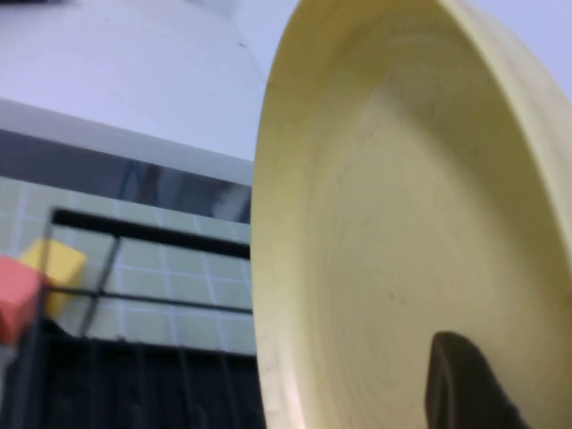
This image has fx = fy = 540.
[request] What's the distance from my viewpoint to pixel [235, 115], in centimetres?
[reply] Depth: 68.3 cm.
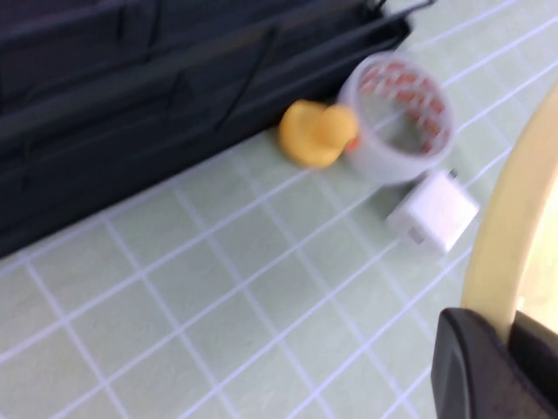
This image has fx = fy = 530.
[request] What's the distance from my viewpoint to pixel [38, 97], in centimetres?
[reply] Depth: 30.2 cm.
